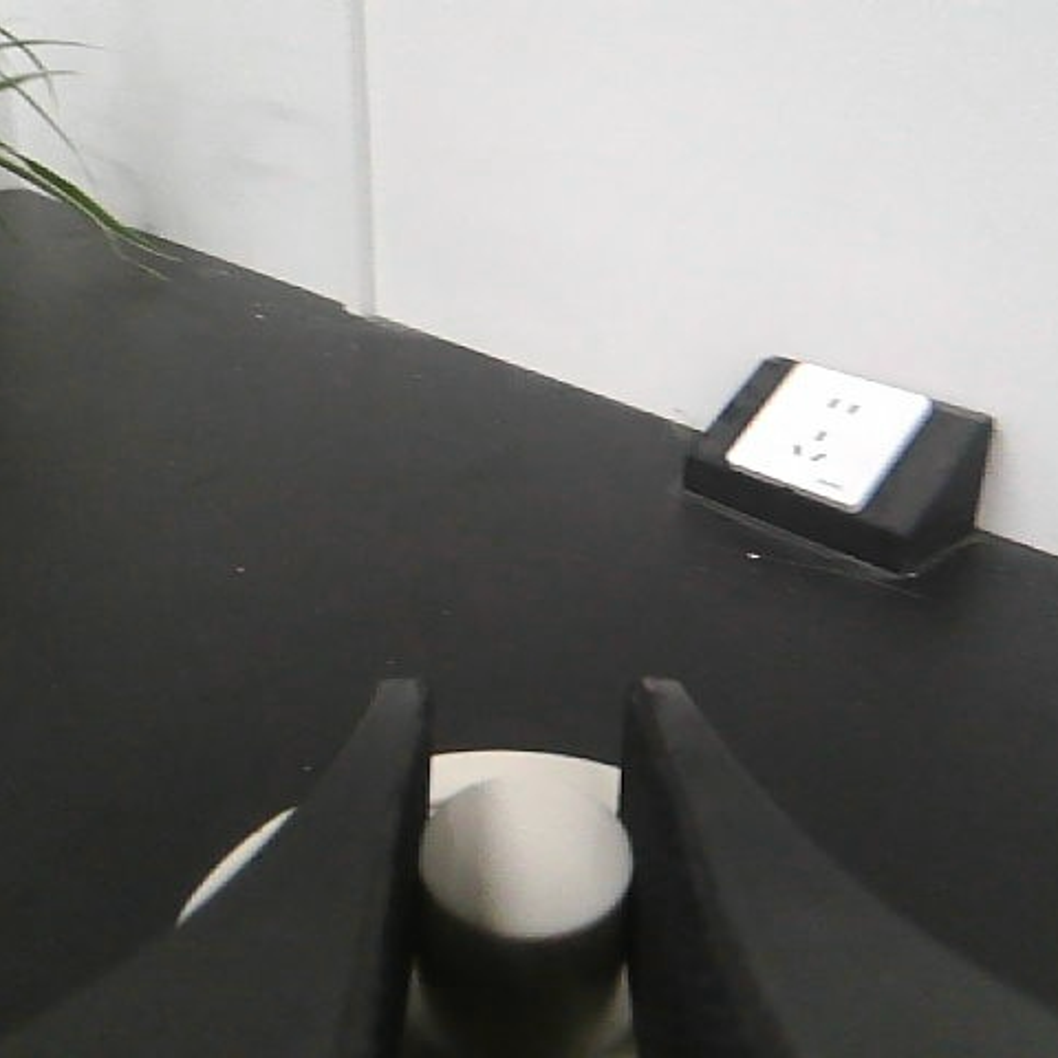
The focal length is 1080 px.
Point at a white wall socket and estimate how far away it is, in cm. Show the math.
Pixel: (832, 430)
Opposite edges: (763, 407), (897, 457)
Span in pixels = √((897 - 763)² + (457 - 407)²) = 143 px
True span ≈ 8.7 cm
Distance from the camera = focal length · true span / span in pixels = 1080 · 8.7 / 143 = 65.7 cm
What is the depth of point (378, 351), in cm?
90.1
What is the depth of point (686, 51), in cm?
68.8
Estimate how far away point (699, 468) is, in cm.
65.9
